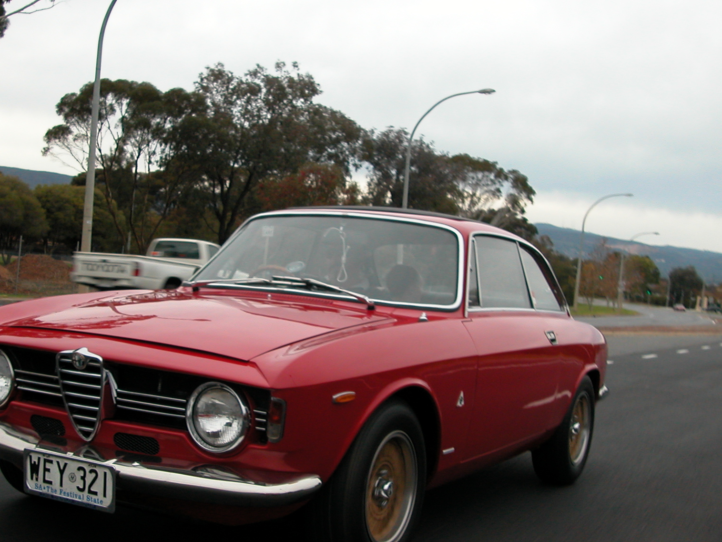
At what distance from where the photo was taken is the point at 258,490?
3102 millimetres

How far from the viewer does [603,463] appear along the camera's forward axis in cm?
686

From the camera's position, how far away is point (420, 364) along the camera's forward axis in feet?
12.6

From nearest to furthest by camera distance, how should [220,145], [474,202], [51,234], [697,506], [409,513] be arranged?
1. [409,513]
2. [697,506]
3. [220,145]
4. [474,202]
5. [51,234]

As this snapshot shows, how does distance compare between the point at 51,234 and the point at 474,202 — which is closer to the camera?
the point at 474,202

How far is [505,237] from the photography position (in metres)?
5.57

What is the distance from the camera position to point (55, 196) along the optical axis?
244ft

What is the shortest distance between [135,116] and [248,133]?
5736 mm

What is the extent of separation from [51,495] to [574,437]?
371 cm

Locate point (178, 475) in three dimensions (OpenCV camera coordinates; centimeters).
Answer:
(-64, 71, 314)

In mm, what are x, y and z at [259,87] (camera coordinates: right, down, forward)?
(-4998, -9015, 44617)

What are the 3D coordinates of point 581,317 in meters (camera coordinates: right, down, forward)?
(10.57, 2.22, 45.34)

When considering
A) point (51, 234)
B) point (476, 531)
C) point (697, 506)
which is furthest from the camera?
point (51, 234)

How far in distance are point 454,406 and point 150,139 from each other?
42820mm

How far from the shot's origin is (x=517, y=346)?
192 inches

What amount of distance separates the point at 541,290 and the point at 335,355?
283 cm

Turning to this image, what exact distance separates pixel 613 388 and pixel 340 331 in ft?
30.5

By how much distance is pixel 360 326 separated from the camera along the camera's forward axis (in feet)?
12.4

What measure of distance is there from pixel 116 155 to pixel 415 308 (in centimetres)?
4303

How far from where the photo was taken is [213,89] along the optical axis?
146 ft

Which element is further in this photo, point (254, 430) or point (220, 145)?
point (220, 145)

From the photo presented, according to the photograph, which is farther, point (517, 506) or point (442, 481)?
point (517, 506)

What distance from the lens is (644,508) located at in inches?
218
